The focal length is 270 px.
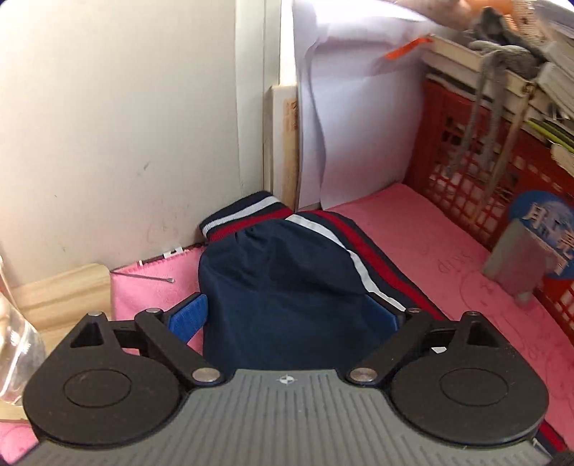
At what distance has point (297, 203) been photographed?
0.23m

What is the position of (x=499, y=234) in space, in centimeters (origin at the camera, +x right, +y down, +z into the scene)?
(20.6, 0.2, 20.0)

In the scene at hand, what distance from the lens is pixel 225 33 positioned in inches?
4.94

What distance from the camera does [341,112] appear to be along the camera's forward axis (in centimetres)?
18.9

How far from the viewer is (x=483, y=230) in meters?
0.22

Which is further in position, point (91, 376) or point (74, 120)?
point (74, 120)

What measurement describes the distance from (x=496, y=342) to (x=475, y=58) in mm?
232

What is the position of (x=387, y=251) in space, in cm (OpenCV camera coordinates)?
(7.9, 1.5, 20.0)

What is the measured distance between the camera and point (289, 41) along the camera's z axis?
148 mm

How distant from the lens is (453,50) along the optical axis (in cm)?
16.9

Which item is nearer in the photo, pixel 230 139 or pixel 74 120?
pixel 74 120

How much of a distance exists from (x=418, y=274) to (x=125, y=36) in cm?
24.9

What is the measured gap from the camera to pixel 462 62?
6.63 inches

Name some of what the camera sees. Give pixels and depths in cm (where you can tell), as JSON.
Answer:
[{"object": "wall", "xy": [108, 125], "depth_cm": 12.4}, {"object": "red crate", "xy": [483, 175], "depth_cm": 20.6}, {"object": "glass bottle", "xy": [14, 341]}]

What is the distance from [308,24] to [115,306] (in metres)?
0.23

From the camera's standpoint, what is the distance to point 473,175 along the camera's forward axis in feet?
0.71

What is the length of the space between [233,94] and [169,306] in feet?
0.47

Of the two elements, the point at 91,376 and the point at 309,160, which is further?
the point at 309,160
